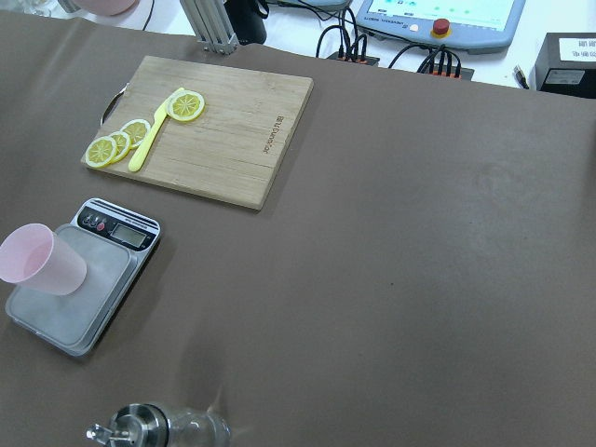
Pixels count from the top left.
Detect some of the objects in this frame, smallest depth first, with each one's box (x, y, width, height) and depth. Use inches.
- clear glass bottle: [87, 403, 143, 44], 13.8 in
- pink plastic cup: [0, 224, 87, 71], 21.5 in
- digital kitchen scale: [6, 198, 154, 158], 23.4 in
- wooden cutting board: [96, 56, 218, 154], 25.7 in
- yellow knife: [129, 88, 55, 84], 26.4 in
- black box: [535, 33, 61, 66], 26.4 in
- lemon slice: [109, 131, 22, 32], 27.3 in
- lemon slice: [85, 137, 31, 31], 27.4 in
- lemon slice: [168, 89, 37, 32], 27.7 in
- lemon slice: [120, 119, 31, 30], 27.8 in
- digital kitchen scale: [356, 0, 169, 54], 31.0 in

